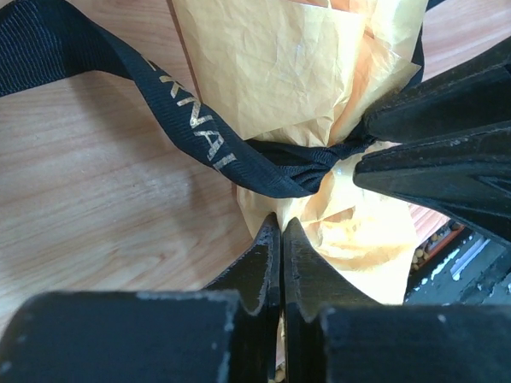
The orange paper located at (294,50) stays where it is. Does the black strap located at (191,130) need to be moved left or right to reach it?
Right.
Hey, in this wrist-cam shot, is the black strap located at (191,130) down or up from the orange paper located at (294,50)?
Down.
